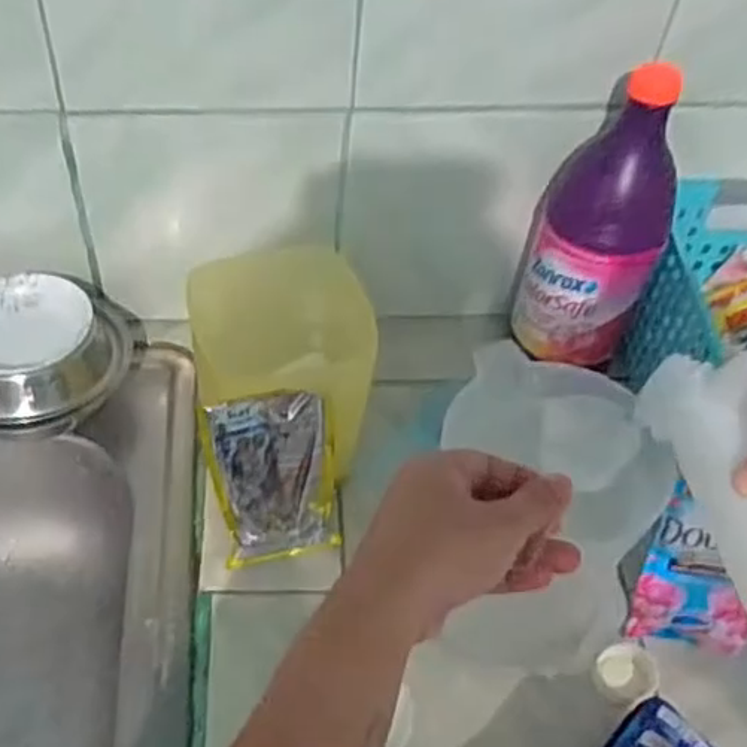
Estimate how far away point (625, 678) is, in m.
0.554
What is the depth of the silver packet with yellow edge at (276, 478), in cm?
56.7
